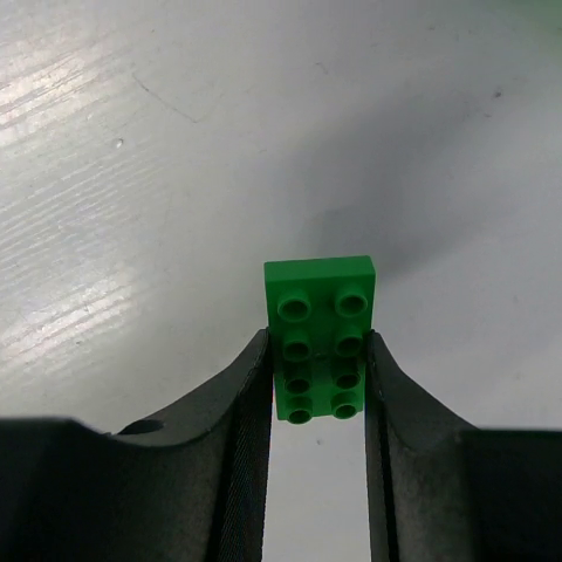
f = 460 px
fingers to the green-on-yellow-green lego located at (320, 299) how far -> 2.4 cm.
